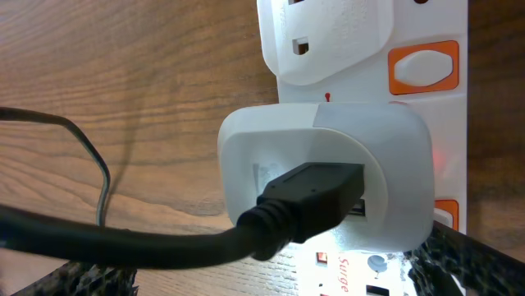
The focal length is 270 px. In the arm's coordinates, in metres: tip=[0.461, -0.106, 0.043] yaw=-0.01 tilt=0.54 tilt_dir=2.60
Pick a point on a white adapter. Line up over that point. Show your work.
White adapter: at (276, 136)
Where the gripper would land: (307, 197)
Offset right in the picture ≈ 0.010 m (measured parallel to the ground, though from here the point appears left of the landing spot)
Offset up in the picture ≈ 0.040 m
Picture right, in the arm's axes = (cos(yaw), sin(yaw)) = (cos(-0.01), sin(-0.01)) = (1.000, -0.010)
Picture up, in the arm's axes = (-sin(yaw), cos(yaw)) = (0.010, 1.000)
Move = offset right · picture right + offset up · picture up = 0.010 · (1.000, -0.010) + 0.040 · (0.010, 1.000) = (0.010, 0.040) m
New position = tip + move = (0.461, -0.106) + (0.010, 0.040) = (0.471, -0.066) m
Distance to move = √(0.010² + 0.040²) = 0.041 m
Lined up to begin with (within 0.02 m)? 0.041 ≥ 0.02, so no
